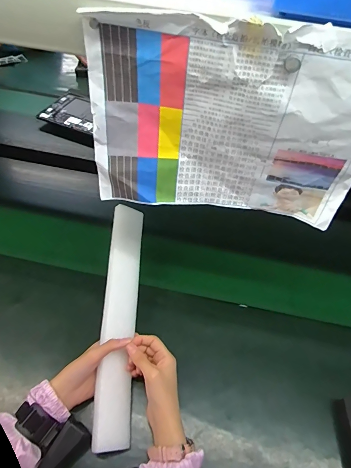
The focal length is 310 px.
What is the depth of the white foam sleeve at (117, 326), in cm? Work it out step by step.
Opposite edges: (125, 205), (110, 452)
Real size ~ 39.0 cm
Size in pixels = sqrt((125 - 110)**2 + (452 - 205)**2) = 247 px
Distance from the camera = focal length * real size / size in pixels = 310 * 39.0 / 247 = 48.9 cm
